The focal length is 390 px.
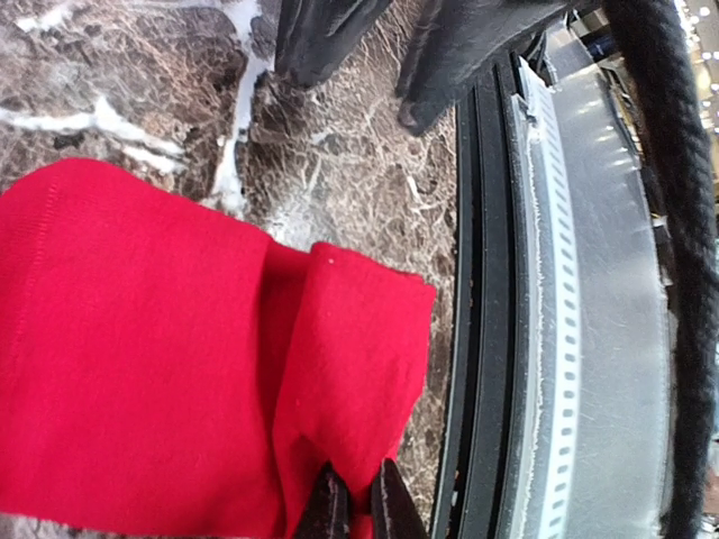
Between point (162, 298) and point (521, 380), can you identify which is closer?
point (162, 298)

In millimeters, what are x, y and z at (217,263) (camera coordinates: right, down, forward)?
(-32, -2, 91)

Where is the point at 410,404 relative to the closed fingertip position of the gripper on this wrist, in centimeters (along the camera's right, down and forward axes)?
(1.3, -1.8, 0.2)

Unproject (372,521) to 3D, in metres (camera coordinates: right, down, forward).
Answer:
(0.005, 0.056, 0.074)

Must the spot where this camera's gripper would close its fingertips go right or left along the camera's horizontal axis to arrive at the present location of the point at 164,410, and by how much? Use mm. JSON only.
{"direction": "left", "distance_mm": 44}

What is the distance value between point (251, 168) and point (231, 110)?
2.0cm

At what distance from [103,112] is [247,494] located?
0.352 ft

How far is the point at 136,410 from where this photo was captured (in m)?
0.073

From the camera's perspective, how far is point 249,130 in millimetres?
109

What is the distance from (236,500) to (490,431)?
0.111 m

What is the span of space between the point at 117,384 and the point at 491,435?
143 mm

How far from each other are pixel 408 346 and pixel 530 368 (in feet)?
0.365

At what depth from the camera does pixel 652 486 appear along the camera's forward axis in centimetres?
32.5

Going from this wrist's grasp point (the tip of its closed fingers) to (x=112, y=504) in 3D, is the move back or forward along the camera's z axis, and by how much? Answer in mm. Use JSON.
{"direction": "back", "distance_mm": 27}

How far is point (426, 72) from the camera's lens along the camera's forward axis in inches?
2.51

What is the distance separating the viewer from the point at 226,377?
0.087 metres

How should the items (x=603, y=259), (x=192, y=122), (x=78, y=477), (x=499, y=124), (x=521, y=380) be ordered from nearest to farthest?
(x=78, y=477) → (x=192, y=122) → (x=521, y=380) → (x=499, y=124) → (x=603, y=259)

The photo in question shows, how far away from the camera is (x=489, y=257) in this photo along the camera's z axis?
168 mm

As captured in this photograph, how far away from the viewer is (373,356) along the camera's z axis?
0.287ft

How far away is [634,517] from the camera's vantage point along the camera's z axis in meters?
0.271

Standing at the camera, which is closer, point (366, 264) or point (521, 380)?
point (366, 264)

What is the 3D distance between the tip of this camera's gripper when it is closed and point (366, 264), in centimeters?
5.3

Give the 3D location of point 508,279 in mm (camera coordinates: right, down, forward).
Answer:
(76, 4, 175)

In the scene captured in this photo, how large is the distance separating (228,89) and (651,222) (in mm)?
657

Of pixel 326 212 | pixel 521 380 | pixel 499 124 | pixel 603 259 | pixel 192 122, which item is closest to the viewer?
pixel 192 122

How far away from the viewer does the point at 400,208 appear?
0.141m

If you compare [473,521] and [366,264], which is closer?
[366,264]
